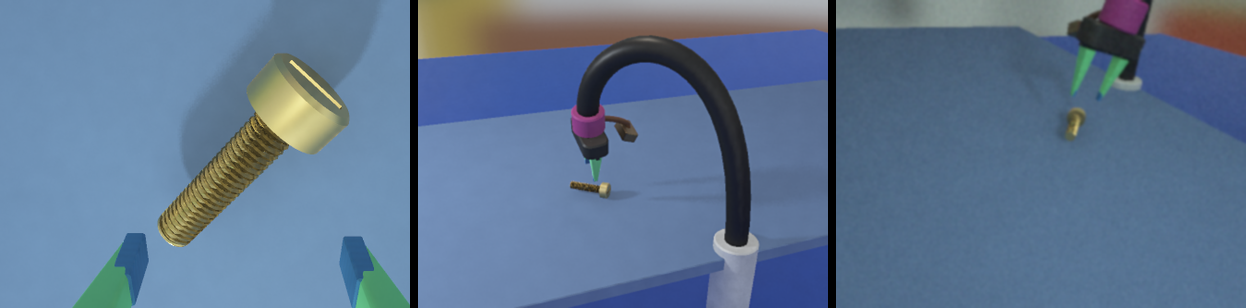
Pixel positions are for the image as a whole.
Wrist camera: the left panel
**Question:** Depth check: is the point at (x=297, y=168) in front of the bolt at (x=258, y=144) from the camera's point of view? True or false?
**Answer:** false

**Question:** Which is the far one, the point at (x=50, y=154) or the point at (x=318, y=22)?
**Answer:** the point at (x=50, y=154)

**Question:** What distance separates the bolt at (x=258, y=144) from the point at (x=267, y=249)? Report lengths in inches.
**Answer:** ~2.9 inches

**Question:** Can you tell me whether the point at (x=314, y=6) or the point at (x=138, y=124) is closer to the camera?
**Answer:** the point at (x=314, y=6)

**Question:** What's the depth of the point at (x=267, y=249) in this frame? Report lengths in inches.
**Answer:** ~7.9 inches

